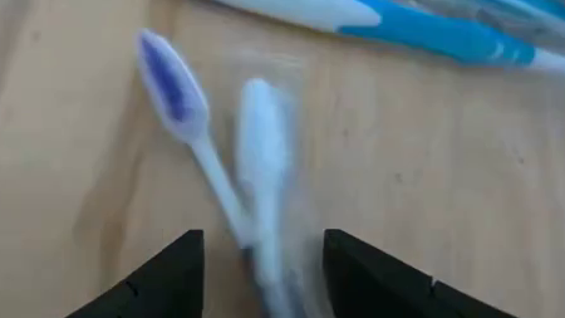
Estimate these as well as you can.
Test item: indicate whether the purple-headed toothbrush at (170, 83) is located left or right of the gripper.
left
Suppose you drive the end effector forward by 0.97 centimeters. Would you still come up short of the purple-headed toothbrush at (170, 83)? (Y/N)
Y.
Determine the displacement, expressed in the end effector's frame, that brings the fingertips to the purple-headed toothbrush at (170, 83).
Left by 2.6 centimeters, up by 4.0 centimeters, forward by 2.0 centimeters.
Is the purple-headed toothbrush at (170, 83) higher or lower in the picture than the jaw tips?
Higher.
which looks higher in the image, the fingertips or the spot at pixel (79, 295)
The fingertips.
